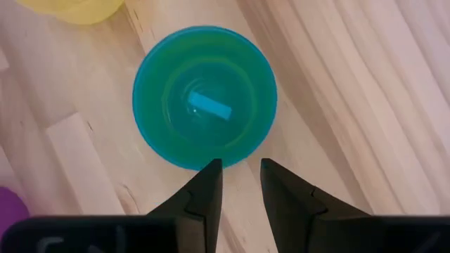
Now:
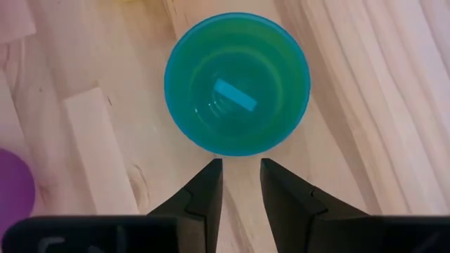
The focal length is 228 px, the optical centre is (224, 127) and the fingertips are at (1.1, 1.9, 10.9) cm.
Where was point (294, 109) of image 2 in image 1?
[267, 110]
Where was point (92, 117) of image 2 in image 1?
[75, 142]
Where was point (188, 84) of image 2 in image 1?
[160, 101]
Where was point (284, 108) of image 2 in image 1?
[258, 111]
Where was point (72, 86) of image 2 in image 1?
[52, 115]
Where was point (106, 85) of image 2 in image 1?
[84, 110]
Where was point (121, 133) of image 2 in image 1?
[105, 155]
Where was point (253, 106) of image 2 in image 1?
[228, 113]
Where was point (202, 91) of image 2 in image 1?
[176, 105]
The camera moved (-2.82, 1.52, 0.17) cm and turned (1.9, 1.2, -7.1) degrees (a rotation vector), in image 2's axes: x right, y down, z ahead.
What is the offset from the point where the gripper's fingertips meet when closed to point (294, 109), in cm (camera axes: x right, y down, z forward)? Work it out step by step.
Same point in image 1: (267, 110)
Lens distortion: small
Without the rotation = (267, 110) rotated by (-1.9, -1.2, 7.1) degrees = (263, 123)
Disparity in x = 263 - 294 = -31 px
Pixels from centre = 263 - 224 = 39 px
Depth = (focal length × move right - pixels from centre × move ahead) / disparity = (228 × (-2.82) - 39 × 0.17) / (-31) = (-642.96 - 6.63) / (-31) = -649.59 / (-31) = 21.0 cm
Right of the camera = (x - centre x) × depth / focal length = (294 - 224) × 21.0 / 228 = 6.4 cm
Down from the camera = (y - centre y) × depth / focal length = (109 - 127) × 21.0 / 228 = -1.7 cm
From the fingertips = (right, down, depth) - fingertips = (6.4, -1.7, 21.0) - (1.1, 1.9, 10.9) = (5.3, -3.6, 10.1) cm
Would closing now pinch that exact spot? no
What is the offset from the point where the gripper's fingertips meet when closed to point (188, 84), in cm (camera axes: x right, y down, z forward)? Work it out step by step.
Same point in image 1: (160, 101)
Lens distortion: small
Without the rotation = (160, 101) rotated by (-1.9, -1.2, 7.1) degrees = (158, 100)
Disparity in x = 158 - 188 = -30 px
Pixels from centre = 158 - 224 = -66 px
Depth = (focal length × move right - pixels from centre × move ahead) / disparity = (228 × (-2.82) - (-66) × 0.17) / (-30) = (-642.96 - (-11.22)) / (-30) = -631.74 / (-30) = 21.1 cm
Right of the camera = (x - centre x) × depth / focal length = (188 - 224) × 21.1 / 228 = -3.3 cm
Down from the camera = (y - centre y) × depth / focal length = (84 - 127) × 21.1 / 228 = -4.0 cm
From the fingertips = (right, down, depth) - fingertips = (-3.3, -4.0, 21.1) - (1.1, 1.9, 10.9) = (-4.4, -5.9, 10.2) cm
Would closing now pinch that exact spot? no
